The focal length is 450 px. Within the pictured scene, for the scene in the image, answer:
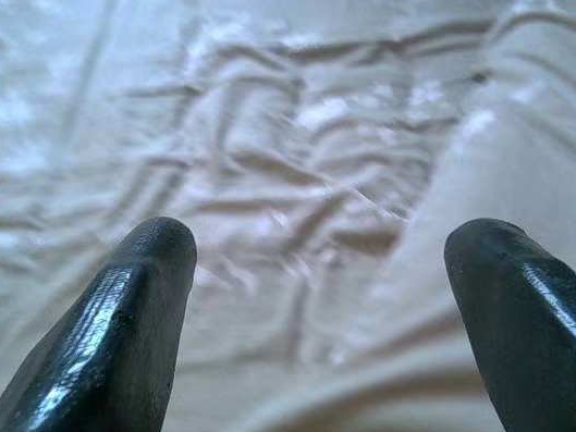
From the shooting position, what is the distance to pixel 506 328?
0.256 ft

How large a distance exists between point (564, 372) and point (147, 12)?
2.442ft

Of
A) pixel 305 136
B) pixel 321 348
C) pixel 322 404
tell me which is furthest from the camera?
pixel 305 136

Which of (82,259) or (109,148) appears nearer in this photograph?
(82,259)

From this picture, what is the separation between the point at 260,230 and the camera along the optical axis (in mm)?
430

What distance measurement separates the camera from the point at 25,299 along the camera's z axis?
40.2 centimetres

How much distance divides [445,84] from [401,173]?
0.166m

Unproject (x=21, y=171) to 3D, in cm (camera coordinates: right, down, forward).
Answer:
(-30.2, -5.0, 50.0)

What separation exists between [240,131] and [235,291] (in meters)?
0.205

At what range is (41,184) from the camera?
1.593 feet

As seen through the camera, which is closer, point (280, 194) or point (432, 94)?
point (280, 194)

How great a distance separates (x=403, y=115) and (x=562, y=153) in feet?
0.720

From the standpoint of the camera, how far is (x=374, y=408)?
0.234m

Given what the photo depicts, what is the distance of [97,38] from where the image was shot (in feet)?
2.119

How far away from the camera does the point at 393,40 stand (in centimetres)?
60.2

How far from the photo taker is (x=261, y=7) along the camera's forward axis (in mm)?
665

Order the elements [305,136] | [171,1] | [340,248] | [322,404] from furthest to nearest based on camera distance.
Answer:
[171,1] > [305,136] > [340,248] > [322,404]

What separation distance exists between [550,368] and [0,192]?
54.8cm

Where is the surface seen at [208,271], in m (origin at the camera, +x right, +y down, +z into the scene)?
(-0.073, 0.051, 0.407)

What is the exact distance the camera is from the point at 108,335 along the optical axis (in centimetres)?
6.1

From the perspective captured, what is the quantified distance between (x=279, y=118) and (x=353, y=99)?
0.095 meters

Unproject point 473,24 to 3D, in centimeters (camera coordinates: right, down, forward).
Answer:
(25.6, -26.5, 60.9)

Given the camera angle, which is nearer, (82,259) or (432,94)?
(82,259)
